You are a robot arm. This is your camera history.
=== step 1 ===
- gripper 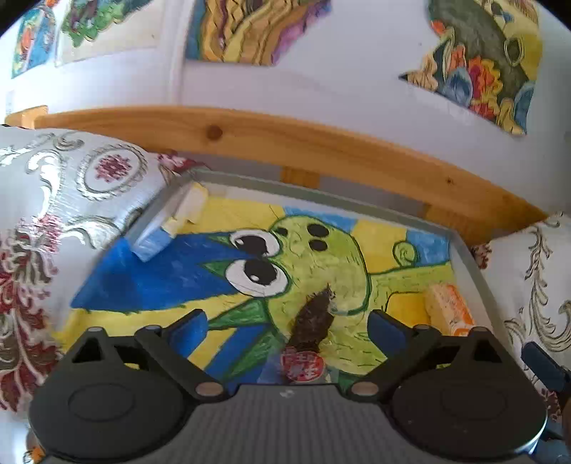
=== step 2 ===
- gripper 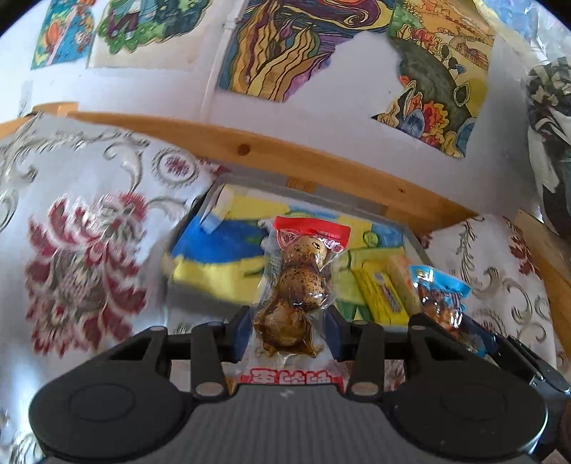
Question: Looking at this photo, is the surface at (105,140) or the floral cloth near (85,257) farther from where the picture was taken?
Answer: The surface at (105,140).

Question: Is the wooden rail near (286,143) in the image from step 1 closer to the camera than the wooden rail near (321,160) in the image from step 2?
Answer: Yes.

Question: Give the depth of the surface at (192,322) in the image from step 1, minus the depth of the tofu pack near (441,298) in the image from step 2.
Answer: -65 millimetres.

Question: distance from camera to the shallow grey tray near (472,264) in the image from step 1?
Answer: Around 258 millimetres.

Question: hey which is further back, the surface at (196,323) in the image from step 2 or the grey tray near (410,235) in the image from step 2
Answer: The grey tray near (410,235) in the image from step 2.

